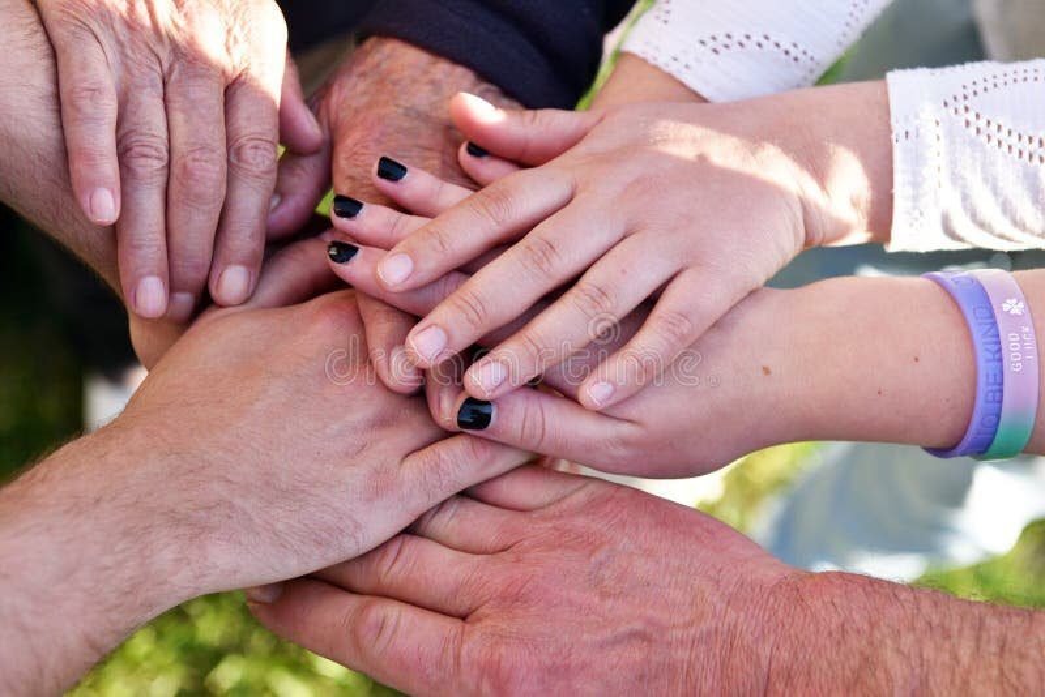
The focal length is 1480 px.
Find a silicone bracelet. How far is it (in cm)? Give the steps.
Pixel: (1012, 363)
Edge pixels: (1006, 272), (1018, 453)
Span in pixels = √((1018 - 1006)² + (453 - 272)²) = 181 px
Physical span ≈ 5.8 cm
Depth = focal length · physical span / span in pixels = 1480 · 5.8 / 181 = 47.4 cm
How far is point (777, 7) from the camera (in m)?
0.548
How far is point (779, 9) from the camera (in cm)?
54.8
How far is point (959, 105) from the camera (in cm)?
50.3
